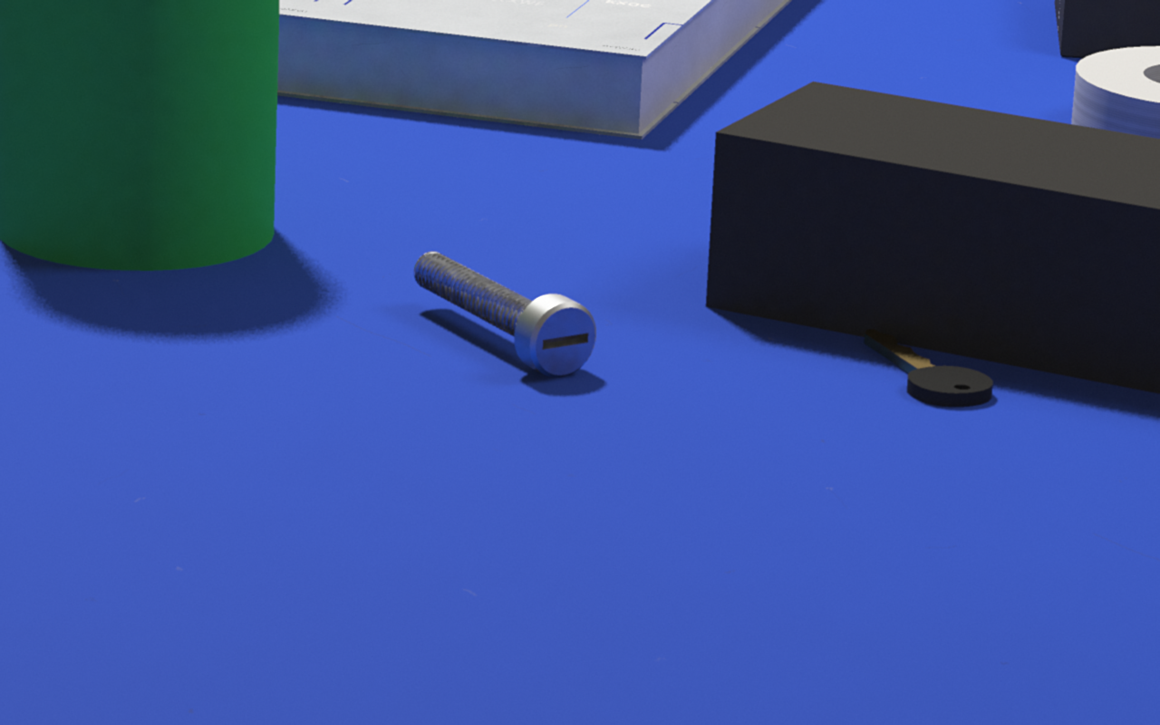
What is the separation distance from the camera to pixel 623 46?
124.5 cm

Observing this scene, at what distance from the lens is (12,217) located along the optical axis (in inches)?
43.79

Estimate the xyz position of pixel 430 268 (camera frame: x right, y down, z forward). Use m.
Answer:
(-0.037, -0.023, 1.074)

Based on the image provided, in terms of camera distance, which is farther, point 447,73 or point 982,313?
point 447,73

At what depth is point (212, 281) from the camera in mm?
1095

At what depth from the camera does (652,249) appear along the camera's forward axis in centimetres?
114.0

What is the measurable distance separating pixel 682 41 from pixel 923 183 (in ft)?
0.778

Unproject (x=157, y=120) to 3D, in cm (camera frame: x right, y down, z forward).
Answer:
(-10.7, -6.1, 108.9)

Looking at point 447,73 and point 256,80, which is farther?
point 447,73

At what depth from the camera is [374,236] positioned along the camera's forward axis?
1140mm

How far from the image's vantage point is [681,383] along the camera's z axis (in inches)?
40.75

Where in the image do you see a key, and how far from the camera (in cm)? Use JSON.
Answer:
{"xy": [932, 377], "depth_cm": 103.7}

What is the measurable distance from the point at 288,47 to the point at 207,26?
0.595ft

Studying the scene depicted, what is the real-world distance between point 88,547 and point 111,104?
0.203 meters

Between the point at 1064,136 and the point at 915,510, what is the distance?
16.7 centimetres

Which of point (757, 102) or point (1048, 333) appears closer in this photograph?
point (1048, 333)

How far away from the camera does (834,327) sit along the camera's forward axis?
42.49 inches

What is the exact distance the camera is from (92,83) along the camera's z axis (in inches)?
42.76
